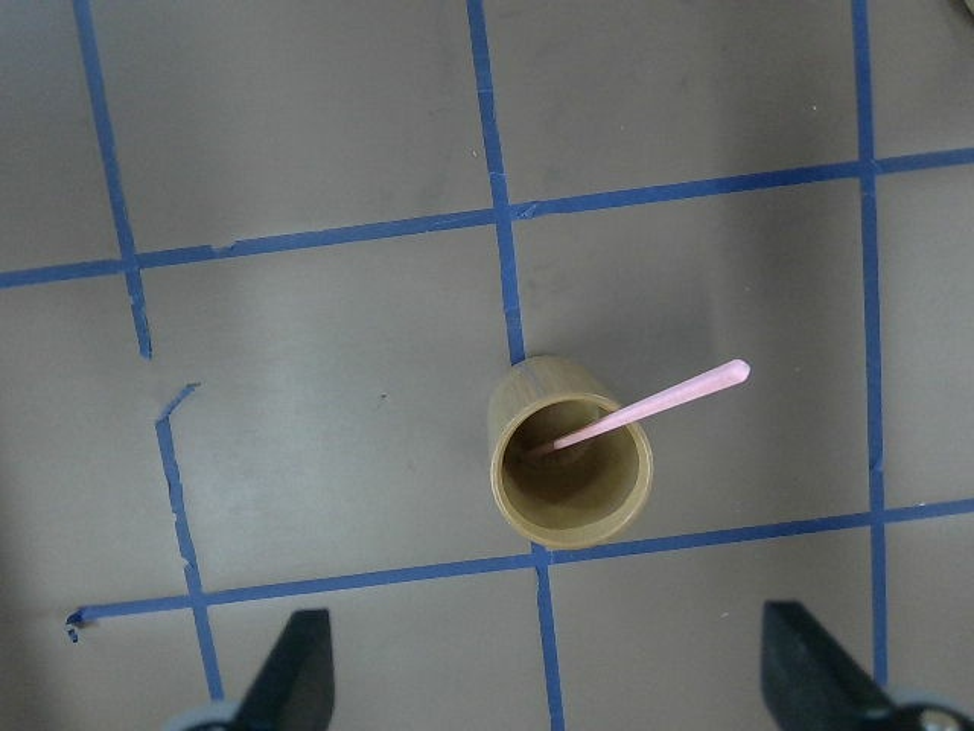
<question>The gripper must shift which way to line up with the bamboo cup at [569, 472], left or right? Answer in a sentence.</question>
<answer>With respect to the fingers, the bamboo cup at [569, 472] is located on the right.</answer>
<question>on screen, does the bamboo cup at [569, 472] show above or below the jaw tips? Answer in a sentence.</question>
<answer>In the frame, the bamboo cup at [569, 472] is above the jaw tips.</answer>
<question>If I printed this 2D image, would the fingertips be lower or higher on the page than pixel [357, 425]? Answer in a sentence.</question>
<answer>The fingertips are lower in the 2D image.</answer>
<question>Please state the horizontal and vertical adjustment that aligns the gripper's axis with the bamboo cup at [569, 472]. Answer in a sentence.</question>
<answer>Aligning the claw with the bamboo cup at [569, 472] in the gripper frame takes 3.8 centimeters to the right and 3.8 centimeters down.</answer>
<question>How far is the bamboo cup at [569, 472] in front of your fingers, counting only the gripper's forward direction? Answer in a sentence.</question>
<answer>To be level with the bamboo cup at [569, 472], the gripper must still advance 29.0 centimeters.</answer>
